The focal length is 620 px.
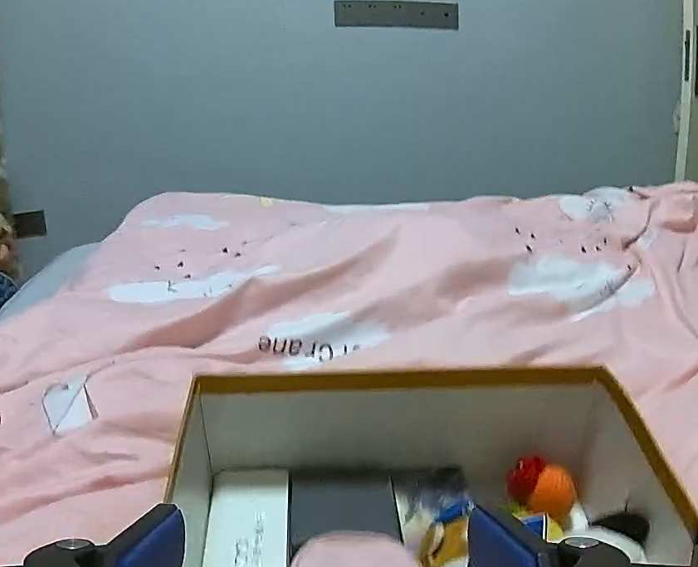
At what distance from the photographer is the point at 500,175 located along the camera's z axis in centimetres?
210.0

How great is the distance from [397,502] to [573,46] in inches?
77.87

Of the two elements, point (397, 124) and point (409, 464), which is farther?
point (397, 124)

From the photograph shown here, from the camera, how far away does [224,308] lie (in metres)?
0.673

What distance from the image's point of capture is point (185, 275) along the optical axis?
775mm

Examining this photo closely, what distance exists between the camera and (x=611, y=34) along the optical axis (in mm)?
1907

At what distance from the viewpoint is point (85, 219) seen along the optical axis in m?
2.161

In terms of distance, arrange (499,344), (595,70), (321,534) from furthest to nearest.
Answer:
1. (595,70)
2. (499,344)
3. (321,534)

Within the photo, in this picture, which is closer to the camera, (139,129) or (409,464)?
(409,464)

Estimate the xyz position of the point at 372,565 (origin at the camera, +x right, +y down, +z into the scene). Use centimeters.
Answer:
(1.4, 16.6, 33.2)

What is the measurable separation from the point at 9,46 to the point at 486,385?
215.7cm

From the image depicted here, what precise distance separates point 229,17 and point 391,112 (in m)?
0.663

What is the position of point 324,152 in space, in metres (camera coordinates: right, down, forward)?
(-0.083, -0.463, 2.111)

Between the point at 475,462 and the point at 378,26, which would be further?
the point at 378,26

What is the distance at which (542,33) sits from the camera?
6.354 ft

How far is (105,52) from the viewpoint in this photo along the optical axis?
6.560ft

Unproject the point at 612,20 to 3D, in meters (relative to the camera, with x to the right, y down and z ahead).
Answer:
(0.931, -0.967, 1.892)

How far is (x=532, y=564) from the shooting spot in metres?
0.095

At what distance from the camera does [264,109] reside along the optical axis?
81.65 inches

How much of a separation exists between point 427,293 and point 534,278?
148mm

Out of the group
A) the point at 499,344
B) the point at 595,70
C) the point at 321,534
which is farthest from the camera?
the point at 595,70

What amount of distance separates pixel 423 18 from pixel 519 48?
1.133 ft

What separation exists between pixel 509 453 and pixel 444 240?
408 mm
